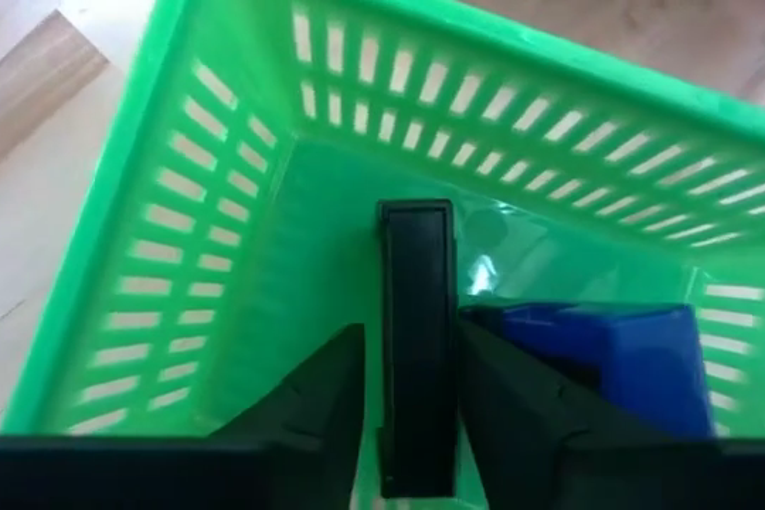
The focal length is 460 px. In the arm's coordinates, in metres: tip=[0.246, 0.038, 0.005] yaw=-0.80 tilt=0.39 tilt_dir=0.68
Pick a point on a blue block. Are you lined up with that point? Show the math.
Blue block: at (632, 340)
Going straight down, the gripper lands at: (413, 339)
Error right in the image: about 0.032 m
Error up in the image: about 0.005 m
Image right, in the arm's axes = (cos(yaw), sin(yaw)) = (cos(-0.80), sin(-0.80)) = (0.697, -0.717)
Image up, in the arm's axes = (-sin(yaw), cos(yaw)) = (0.717, 0.697)
Move = error right * image right + error up * image up = 0.032 * (0.697, -0.717) + 0.005 * (0.717, 0.697) = (0.026, -0.019) m
New position = tip + move = (0.246, 0.038) + (0.026, -0.019) = (0.272, 0.019) m
Distance to move = sqrt(0.026^2 + (-0.019)^2) = 0.032 m
Lined up (within 0.02 m)? 0.032 >= 0.02, so no
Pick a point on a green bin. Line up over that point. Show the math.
Green bin: at (315, 106)
Going straight down, the gripper lands at: (413, 339)
Error right in the image: about -0.024 m
Error up in the image: about 0.058 m
Image right, in the arm's axes = (cos(yaw), sin(yaw)) = (cos(-0.80), sin(-0.80)) = (0.697, -0.717)
Image up, in the arm's axes = (-sin(yaw), cos(yaw)) = (0.717, 0.697)
Move = error right * image right + error up * image up = -0.024 * (0.697, -0.717) + 0.058 * (0.717, 0.697) = (0.025, 0.058) m
New position = tip + move = (0.246, 0.038) + (0.025, 0.058) = (0.271, 0.096) m
Distance to move = sqrt(0.025^2 + 0.058^2) = 0.063 m
Already lined up (within 0.02 m)? 0.063 >= 0.02, so no
